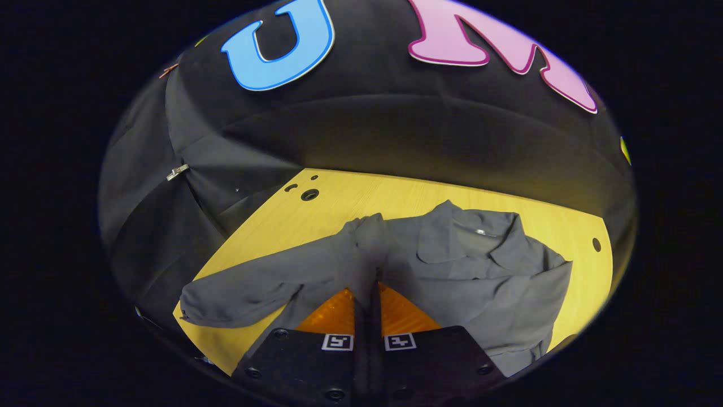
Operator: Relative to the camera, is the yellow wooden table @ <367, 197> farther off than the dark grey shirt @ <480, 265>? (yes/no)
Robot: Yes
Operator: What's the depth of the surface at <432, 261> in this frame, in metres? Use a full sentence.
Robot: Along the camera's viewing axis, the surface at <432, 261> is 0.267 metres out.
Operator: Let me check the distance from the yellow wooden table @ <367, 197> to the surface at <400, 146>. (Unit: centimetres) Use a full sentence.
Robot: A string stretched from the yellow wooden table @ <367, 197> to the surface at <400, 146> would measure 15.8 centimetres.
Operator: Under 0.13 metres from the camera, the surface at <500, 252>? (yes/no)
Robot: No
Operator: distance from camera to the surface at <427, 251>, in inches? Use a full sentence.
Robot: The surface at <427, 251> has a depth from the camera of 11.1 inches.
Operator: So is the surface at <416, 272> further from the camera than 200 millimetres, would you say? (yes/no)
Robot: Yes
